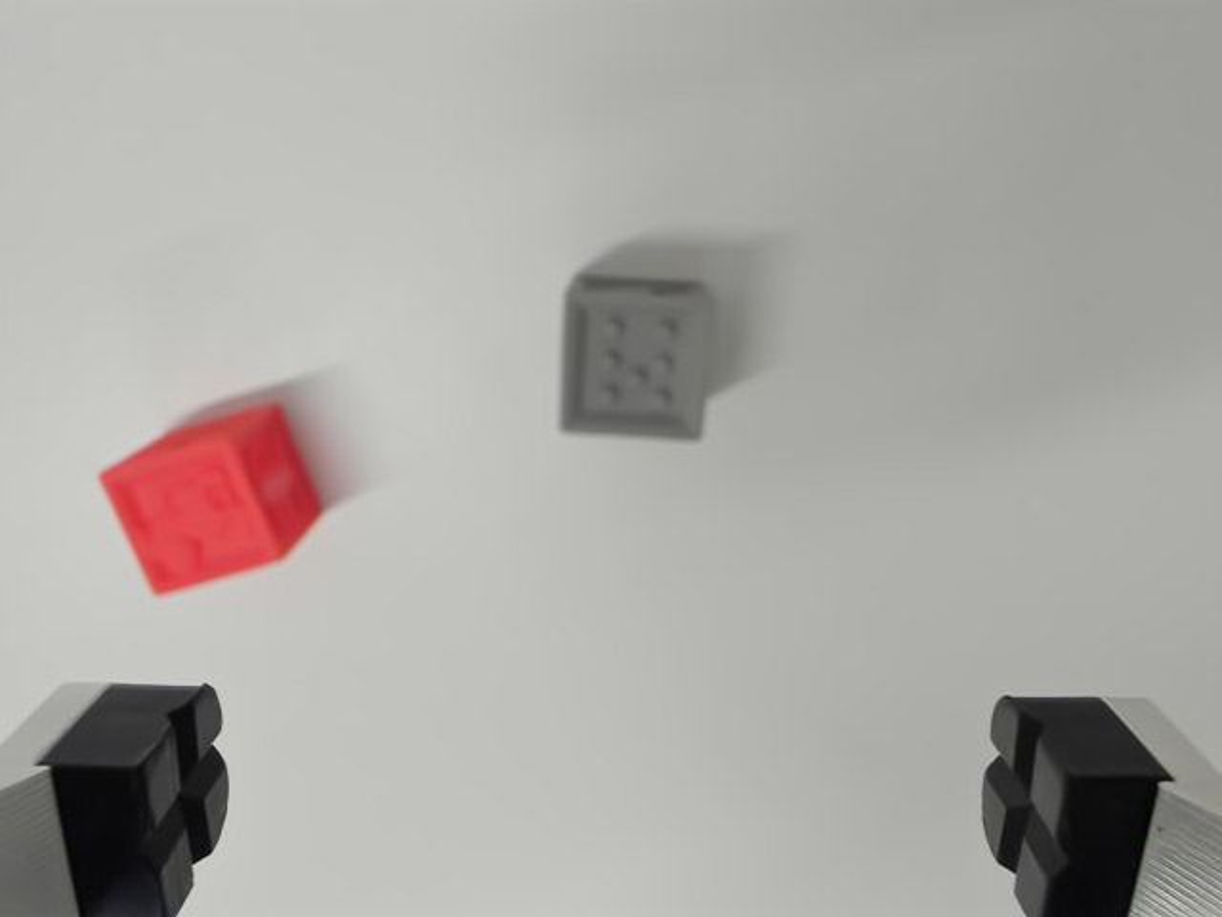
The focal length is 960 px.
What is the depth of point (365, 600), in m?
0.45
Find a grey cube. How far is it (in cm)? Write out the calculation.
Location: (638, 335)
Endpoints: (565, 352), (706, 361)
Span in pixels = √((706 - 565)² + (361 - 352)²) = 141 px
Actual span ≈ 5.3 cm
Depth = focal length × actual span / span in pixels = 960 × 5.3 / 141 = 36.1 cm
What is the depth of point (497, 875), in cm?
48.8
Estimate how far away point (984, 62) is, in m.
0.38
